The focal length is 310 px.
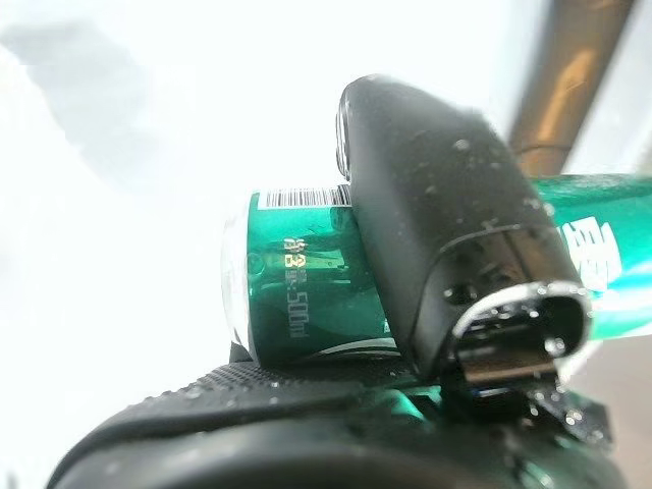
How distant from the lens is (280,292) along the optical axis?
0.222ft

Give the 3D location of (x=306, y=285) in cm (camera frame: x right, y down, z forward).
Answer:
(-0.3, 1.0, 6.8)

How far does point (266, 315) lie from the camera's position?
0.223 feet

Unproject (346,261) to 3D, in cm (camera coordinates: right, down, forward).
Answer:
(0.5, 0.5, 6.8)

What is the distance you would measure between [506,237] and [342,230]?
0.03 meters

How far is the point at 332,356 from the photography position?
69 millimetres

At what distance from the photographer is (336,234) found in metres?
0.07

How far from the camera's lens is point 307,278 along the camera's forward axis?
68 millimetres

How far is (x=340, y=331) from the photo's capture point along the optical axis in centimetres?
6.8

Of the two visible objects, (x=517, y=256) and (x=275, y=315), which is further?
(x=275, y=315)

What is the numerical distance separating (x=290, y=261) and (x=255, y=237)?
0.033 ft

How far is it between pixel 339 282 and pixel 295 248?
12 millimetres

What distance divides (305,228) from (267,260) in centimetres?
1.1

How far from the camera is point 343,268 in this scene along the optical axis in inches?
2.68

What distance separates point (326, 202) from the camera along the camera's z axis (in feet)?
0.25

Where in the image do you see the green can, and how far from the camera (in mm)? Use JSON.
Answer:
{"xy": [294, 295], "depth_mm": 68}
